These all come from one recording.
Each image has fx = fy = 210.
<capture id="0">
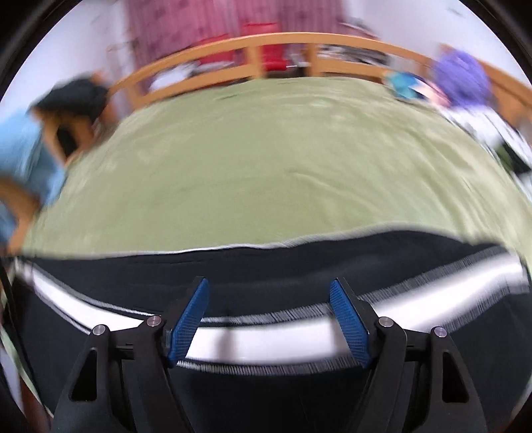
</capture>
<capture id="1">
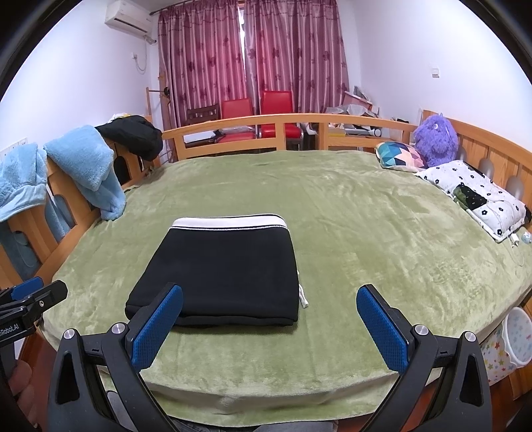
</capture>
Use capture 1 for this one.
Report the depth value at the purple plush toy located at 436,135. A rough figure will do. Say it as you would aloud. eight hundred seventy-one millimetres
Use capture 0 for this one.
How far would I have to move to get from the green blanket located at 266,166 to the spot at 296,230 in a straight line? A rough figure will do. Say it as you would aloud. one hundred forty millimetres
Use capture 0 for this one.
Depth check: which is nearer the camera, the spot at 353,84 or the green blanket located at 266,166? the green blanket located at 266,166
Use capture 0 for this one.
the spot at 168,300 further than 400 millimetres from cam no
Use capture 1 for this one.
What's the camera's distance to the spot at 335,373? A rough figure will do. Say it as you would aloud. two hundred forty-four millimetres
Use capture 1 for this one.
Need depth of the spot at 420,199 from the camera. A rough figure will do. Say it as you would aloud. six hundred seventy-five millimetres
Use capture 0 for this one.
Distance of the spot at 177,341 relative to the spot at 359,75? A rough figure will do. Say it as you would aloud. one thousand one hundred seventy-one millimetres
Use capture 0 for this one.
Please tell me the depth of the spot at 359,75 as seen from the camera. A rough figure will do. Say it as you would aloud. seven hundred sixty-one millimetres
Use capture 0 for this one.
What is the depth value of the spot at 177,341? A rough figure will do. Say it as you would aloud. sixty-five millimetres
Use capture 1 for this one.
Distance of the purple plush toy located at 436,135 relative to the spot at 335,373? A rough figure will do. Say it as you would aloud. one thousand three hundred seventy-three millimetres
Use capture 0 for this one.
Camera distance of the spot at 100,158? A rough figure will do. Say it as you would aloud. five hundred twenty-eight millimetres
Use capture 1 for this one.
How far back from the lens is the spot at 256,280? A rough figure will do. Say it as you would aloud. three hundred fifty-four millimetres
